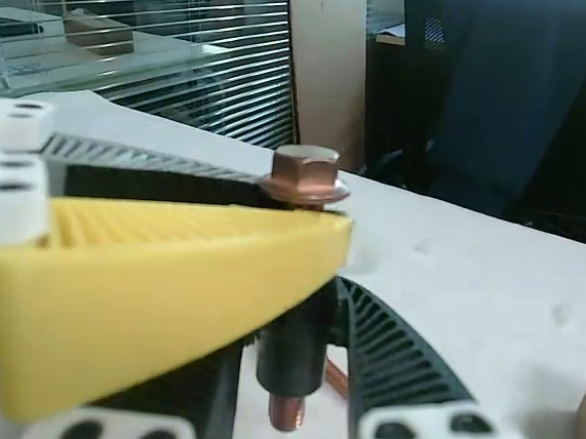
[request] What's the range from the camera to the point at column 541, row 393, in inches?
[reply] 10.6 in
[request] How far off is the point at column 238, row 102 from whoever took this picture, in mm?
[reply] 1158 mm
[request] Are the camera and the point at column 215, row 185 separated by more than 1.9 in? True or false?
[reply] true
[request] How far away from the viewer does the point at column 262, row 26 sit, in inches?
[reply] 45.4 in
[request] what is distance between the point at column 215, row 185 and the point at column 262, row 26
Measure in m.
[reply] 1.154 m
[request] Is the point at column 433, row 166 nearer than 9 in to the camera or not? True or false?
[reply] false
